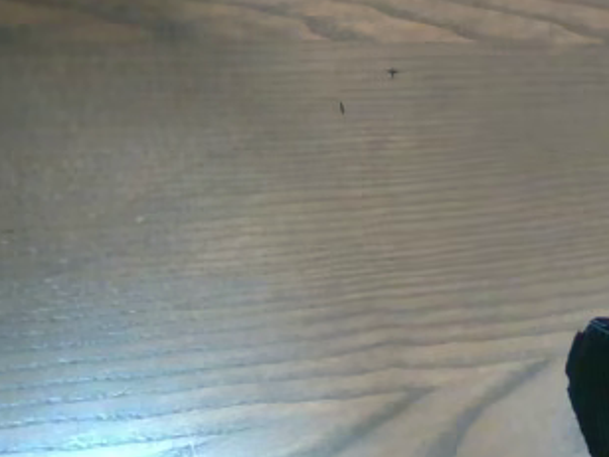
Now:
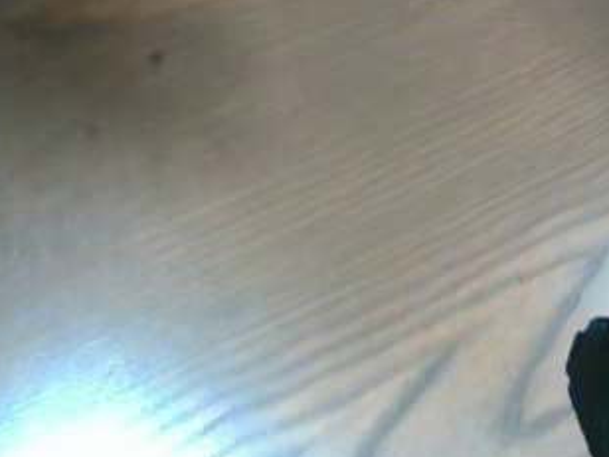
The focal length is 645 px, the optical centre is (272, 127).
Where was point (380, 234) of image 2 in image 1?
[517, 251]
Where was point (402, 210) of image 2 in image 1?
[536, 239]
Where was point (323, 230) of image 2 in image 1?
[477, 233]
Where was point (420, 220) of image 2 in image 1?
[548, 251]
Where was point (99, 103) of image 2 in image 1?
[350, 91]
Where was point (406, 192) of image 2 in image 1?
[542, 226]
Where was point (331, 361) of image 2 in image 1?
[462, 332]
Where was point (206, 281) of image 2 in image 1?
[391, 240]
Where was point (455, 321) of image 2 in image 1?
[558, 338]
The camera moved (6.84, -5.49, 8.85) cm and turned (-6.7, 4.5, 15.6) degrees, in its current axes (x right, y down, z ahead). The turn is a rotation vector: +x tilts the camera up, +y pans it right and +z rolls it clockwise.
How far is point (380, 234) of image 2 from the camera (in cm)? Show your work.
Match in image 1: (517, 251)
Lens distortion: small
Without the rotation = (517, 251) rotated by (6.7, -4.5, -15.6) degrees = (472, 112)
Shift in y = 112 - 234 = -122 px
Pixels from centre = 112 - 127 = -15 px
Depth = (focal length * move down - pixels from centre * move ahead) / shift = (645 * (-5.49) - (-15) * 8.85) / (-122) = (-3541.05 - (-132.75)) / (-122) = -3408.3 / (-122) = 27.9 cm
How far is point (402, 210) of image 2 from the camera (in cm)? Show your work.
Match in image 1: (536, 239)
Lens distortion: small
Without the rotation = (536, 239) rotated by (6.7, -4.5, -15.6) degrees = (487, 96)
Shift in y = 96 - 210 = -114 px
Pixels from centre = 96 - 127 = -31 px
Depth = (focal length * move down - pixels from centre * move ahead) / shift = (645 * (-5.49) - (-31) * 8.85) / (-114) = (-3541.05 - (-274.35)) / (-114) = -3266.7 / (-114) = 28.7 cm
